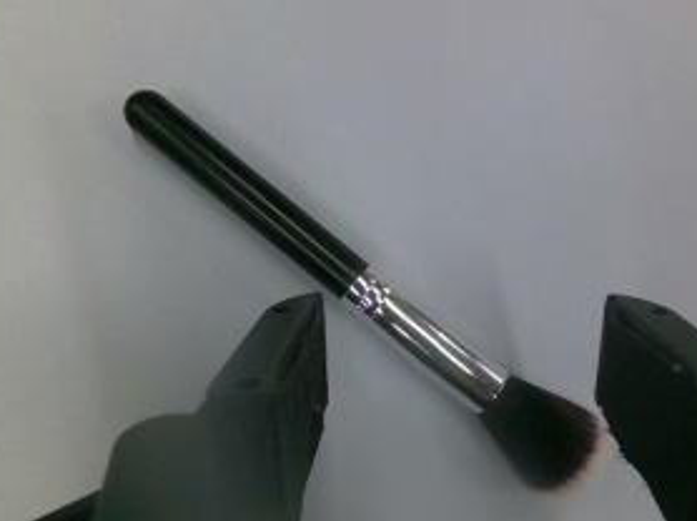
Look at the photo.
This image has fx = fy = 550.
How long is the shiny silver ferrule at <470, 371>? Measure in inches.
1.9 in
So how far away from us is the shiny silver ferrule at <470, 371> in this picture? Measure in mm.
144 mm
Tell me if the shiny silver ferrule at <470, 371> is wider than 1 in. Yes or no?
No
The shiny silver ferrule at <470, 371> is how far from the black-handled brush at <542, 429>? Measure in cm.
2.4 cm
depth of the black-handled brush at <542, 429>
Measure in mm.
139 mm
